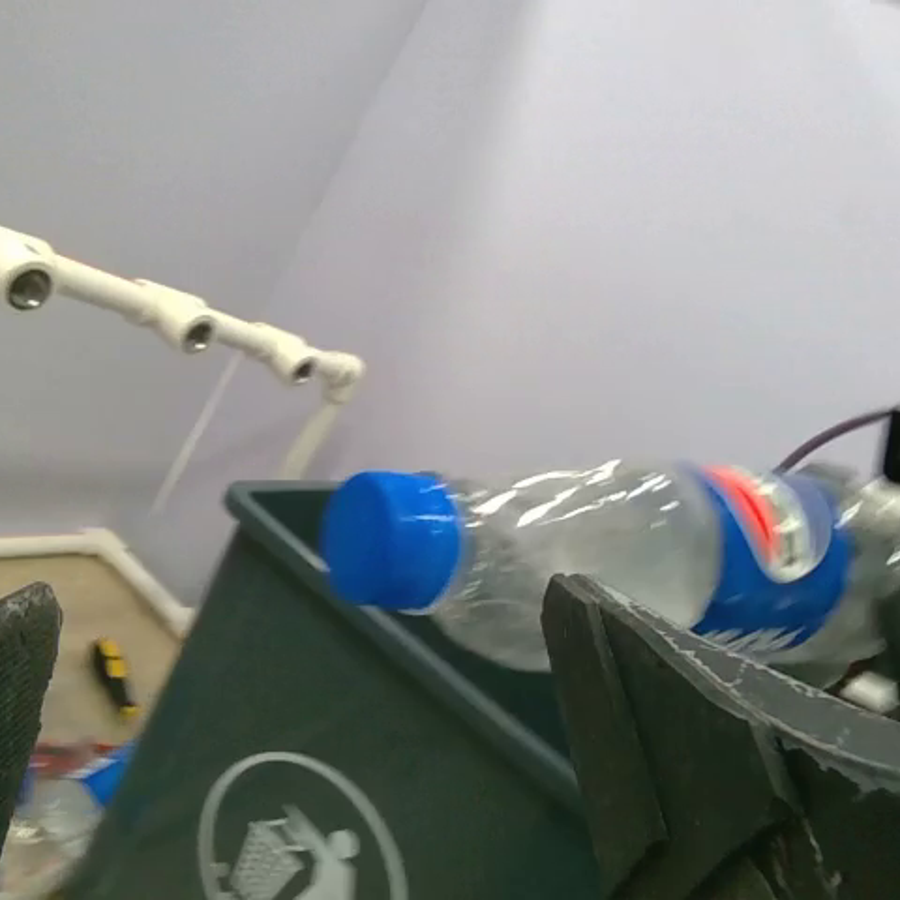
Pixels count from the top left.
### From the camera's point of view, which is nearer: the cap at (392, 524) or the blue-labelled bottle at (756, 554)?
The cap.

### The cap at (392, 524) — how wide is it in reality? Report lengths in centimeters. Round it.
Approx. 3 centimeters.

